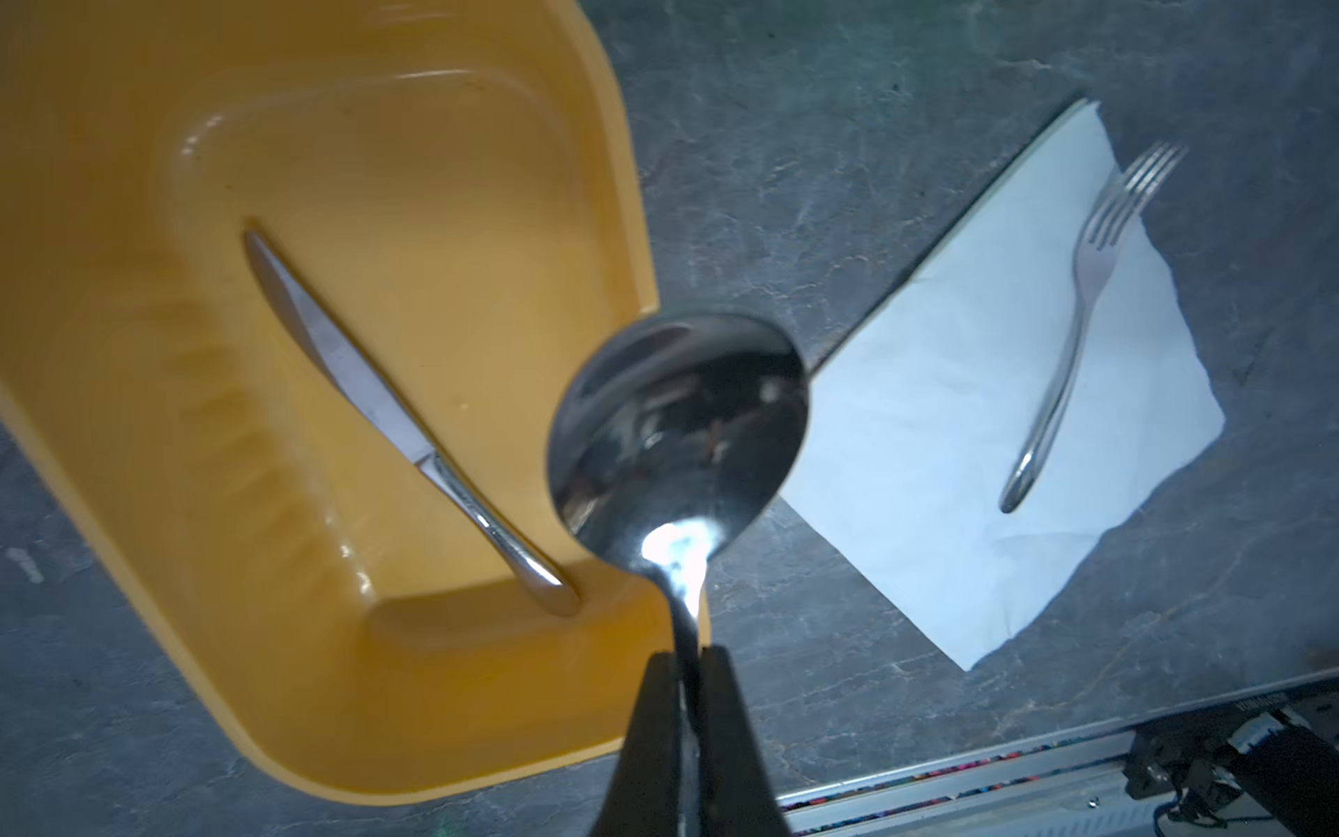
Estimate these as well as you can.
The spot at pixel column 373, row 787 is 6.4 cm above the work surface.
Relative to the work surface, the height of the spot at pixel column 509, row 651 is 1.9 cm.
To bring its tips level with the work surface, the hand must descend 12.6 cm.
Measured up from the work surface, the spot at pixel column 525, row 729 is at 5.3 cm.
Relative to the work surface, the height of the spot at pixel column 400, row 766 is 5.8 cm.
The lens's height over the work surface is 19.6 cm.
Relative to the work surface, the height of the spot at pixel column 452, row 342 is 0.0 cm.
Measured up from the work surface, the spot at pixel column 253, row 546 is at 3.1 cm.
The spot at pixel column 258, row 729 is 6.3 cm above the work surface.
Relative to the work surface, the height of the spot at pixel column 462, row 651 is 1.5 cm.
